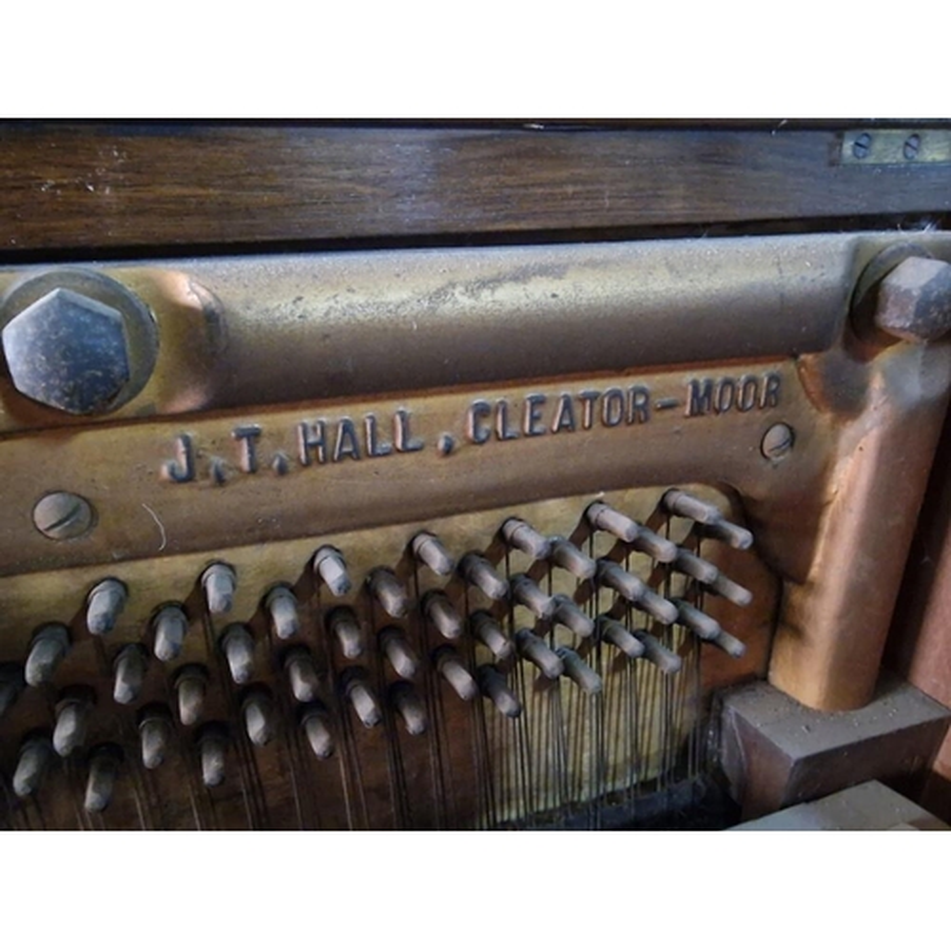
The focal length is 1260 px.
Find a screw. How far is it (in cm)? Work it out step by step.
Pixel: (63, 516)
Edges: (33, 514), (94, 518)
Span in pixels = sqrt((94 - 33)**2 + (518 - 514)**2) = 61 px
Physical span ~ 1.6 cm
Distance = focal length * physical span / span in pixels = 1260 * 1.6 / 61 = 33.0 cm
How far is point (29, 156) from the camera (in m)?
0.310
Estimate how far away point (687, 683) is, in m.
0.453
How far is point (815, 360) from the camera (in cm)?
39.1
